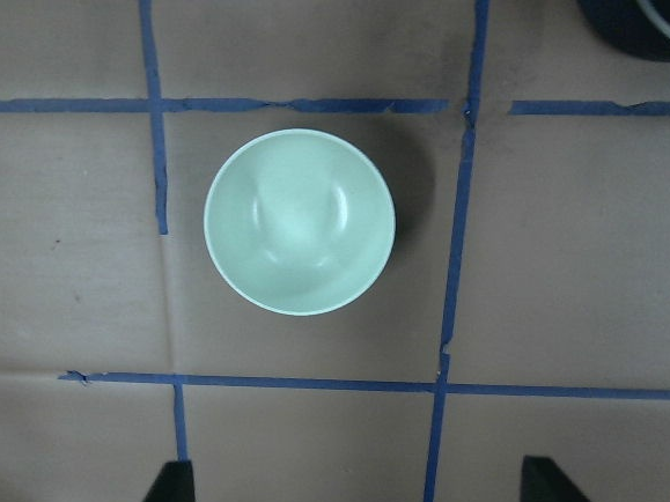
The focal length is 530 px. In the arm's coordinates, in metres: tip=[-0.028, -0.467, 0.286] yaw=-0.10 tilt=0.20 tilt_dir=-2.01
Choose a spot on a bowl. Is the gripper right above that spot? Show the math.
Bowl: at (301, 211)
Where the gripper would land: (354, 258)
Error right in the image ~ -0.042 m
Error up in the image ~ 0.034 m
Image right, in the arm's axes = (cos(yaw), sin(yaw)) = (cos(-0.10), sin(-0.10)) = (0.995, -0.100)
Image up, in the arm's axes = (-sin(yaw), cos(yaw)) = (0.100, 0.995)
Move = error right * image right + error up * image up = -0.042 * (0.995, -0.100) + 0.034 * (0.100, 0.995) = (-0.038, 0.038) m
New position = tip + move = (-0.028, -0.467) + (-0.038, 0.038) = (-0.066, -0.429) m
Length of the move = sqrt((-0.038)**2 + 0.038**2) = 0.054 m
Lined up (within 0.02 m)? 0.054 >= 0.02, so no
